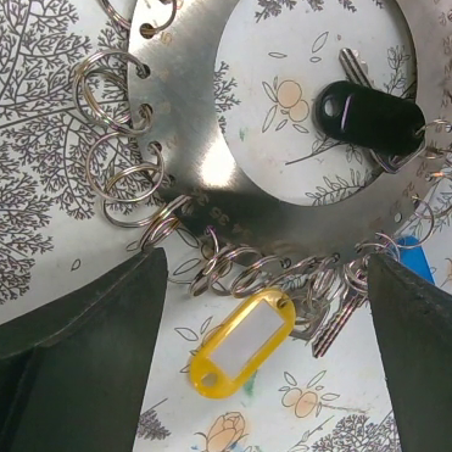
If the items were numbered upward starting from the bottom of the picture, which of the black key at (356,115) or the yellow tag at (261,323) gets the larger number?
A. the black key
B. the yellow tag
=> A
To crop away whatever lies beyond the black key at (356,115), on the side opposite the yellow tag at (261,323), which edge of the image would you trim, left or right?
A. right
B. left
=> A
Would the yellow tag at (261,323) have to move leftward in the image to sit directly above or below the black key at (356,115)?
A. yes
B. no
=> B
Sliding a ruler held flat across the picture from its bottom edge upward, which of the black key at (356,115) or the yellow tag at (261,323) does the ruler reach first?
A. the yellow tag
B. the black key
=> A
